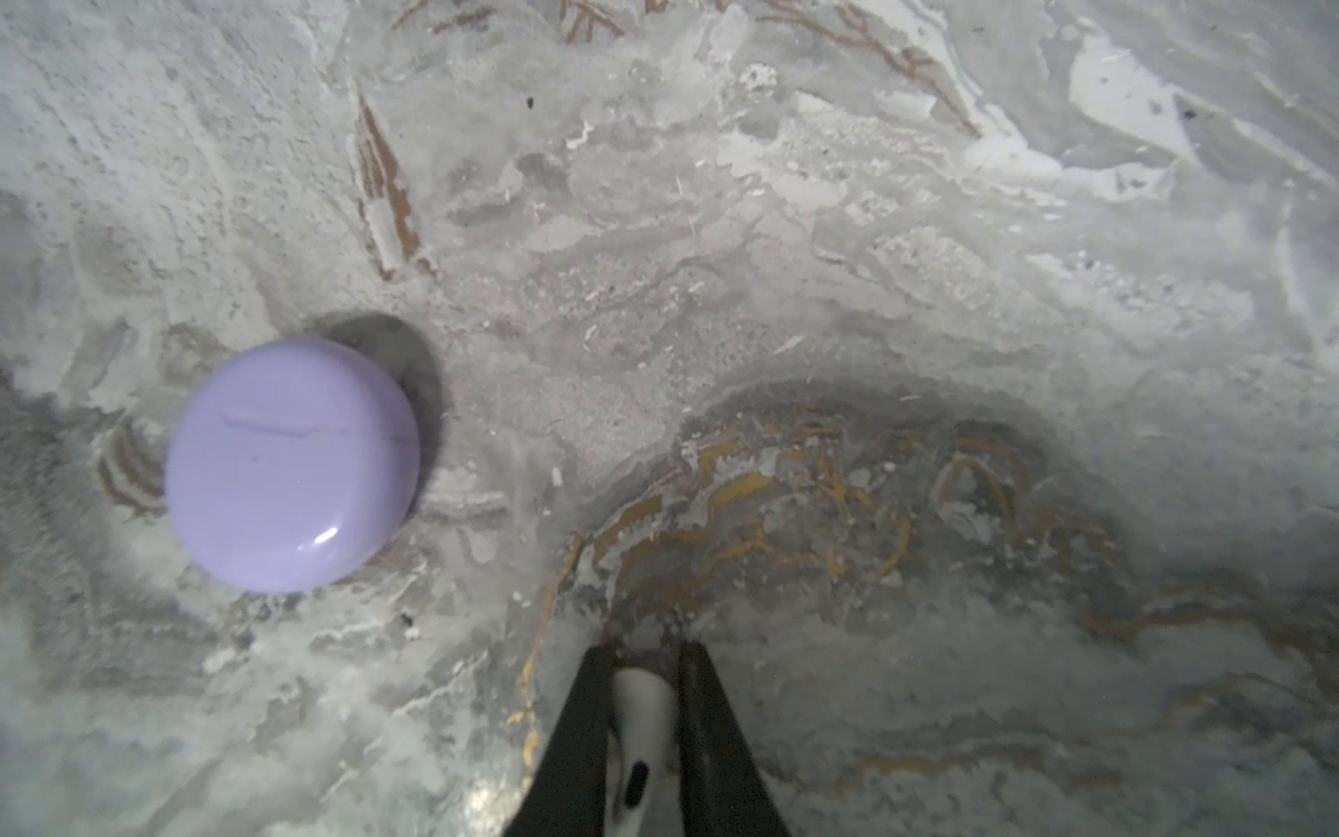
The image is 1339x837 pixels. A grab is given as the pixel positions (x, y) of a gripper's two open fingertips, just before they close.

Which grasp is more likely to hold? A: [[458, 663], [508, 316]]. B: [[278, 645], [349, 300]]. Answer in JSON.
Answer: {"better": "B", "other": "misses"}

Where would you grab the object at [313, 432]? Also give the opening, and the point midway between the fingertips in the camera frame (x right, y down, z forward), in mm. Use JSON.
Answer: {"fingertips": [[291, 641], [356, 306]], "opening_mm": 71, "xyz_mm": [-73, 12, 106]}

